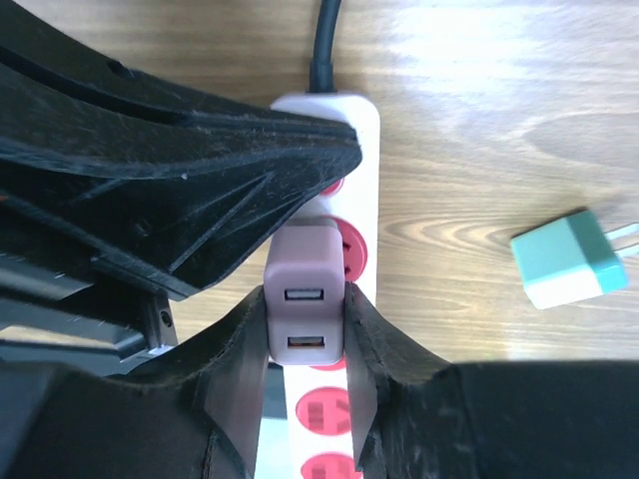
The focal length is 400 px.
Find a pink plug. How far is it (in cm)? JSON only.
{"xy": [305, 263], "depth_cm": 12.7}
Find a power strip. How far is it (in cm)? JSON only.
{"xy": [318, 414], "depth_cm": 19.8}
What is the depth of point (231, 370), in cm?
7.4
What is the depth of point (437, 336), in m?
0.321
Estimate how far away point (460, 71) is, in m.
0.165
